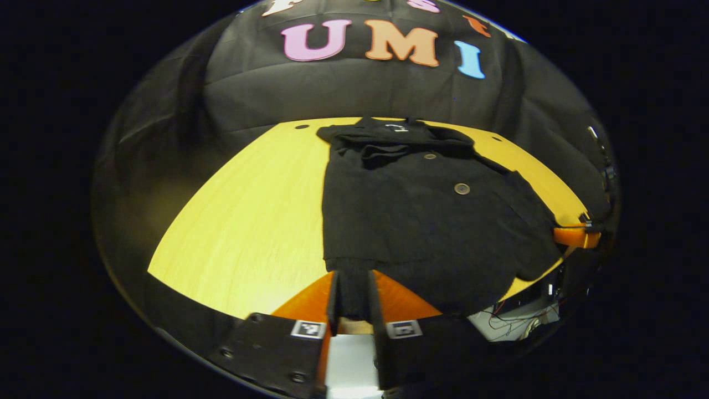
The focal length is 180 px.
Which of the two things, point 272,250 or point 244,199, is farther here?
point 244,199

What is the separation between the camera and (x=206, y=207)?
208 millimetres

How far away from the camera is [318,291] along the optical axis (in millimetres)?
102

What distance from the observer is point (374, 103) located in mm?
635

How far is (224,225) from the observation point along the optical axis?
182 millimetres

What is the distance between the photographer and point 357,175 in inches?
9.73

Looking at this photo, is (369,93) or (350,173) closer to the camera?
(350,173)

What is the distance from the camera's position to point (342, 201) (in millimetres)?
204

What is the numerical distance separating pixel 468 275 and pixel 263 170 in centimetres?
35.2

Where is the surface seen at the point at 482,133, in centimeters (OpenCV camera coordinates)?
(57.1, -34.7, 57.3)

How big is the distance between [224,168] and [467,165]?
518 mm

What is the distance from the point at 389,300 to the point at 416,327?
0.113 feet

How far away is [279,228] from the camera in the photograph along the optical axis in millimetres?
183

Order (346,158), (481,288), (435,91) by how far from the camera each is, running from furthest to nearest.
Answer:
(435,91), (346,158), (481,288)

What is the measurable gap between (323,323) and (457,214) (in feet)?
0.625

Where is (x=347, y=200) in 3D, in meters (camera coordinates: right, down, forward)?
(-0.008, -0.002, 0.204)

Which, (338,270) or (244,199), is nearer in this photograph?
(338,270)

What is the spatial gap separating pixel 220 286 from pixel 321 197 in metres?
0.177

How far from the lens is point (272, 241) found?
16.8cm

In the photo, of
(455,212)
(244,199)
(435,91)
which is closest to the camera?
(455,212)

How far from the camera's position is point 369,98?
620 mm

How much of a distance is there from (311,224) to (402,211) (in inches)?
4.10

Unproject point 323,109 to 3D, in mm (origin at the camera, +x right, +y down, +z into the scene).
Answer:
(-132, -441, 638)
